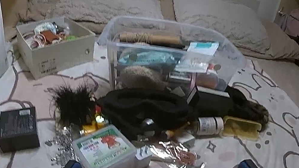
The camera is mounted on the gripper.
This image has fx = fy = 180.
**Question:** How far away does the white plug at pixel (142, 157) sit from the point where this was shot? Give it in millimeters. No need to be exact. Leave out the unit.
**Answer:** 350

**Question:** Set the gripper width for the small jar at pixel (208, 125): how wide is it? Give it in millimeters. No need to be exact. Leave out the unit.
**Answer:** 52

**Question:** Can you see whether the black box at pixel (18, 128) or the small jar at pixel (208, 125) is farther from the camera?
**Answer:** small jar

